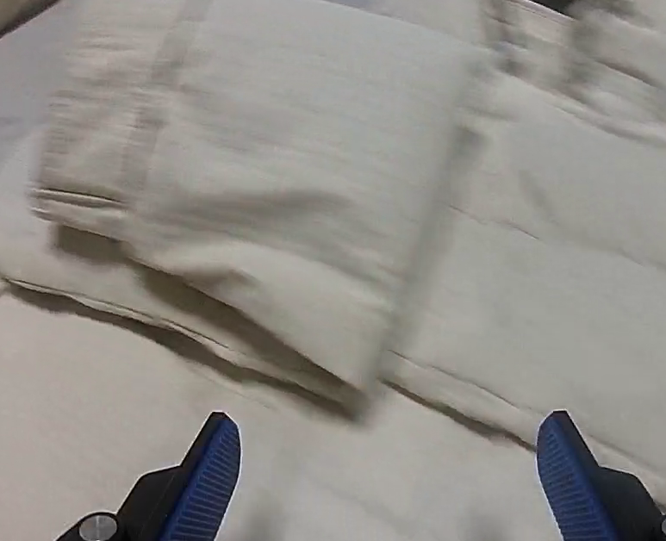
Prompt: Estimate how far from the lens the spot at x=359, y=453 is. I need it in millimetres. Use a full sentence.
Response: The distance between the camera and the spot at x=359, y=453 comes out to 194 millimeters.

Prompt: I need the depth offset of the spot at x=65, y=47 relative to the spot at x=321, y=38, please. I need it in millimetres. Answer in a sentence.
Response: The spot at x=65, y=47 is more remote from the camera than the spot at x=321, y=38 by 291 millimeters.

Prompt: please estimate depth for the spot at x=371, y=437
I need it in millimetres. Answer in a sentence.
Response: The camera sees the spot at x=371, y=437 at a depth of 198 millimeters.

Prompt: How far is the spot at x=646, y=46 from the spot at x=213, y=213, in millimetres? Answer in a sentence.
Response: The estimated distance from the spot at x=213, y=213 to the spot at x=646, y=46 is 290 millimeters.

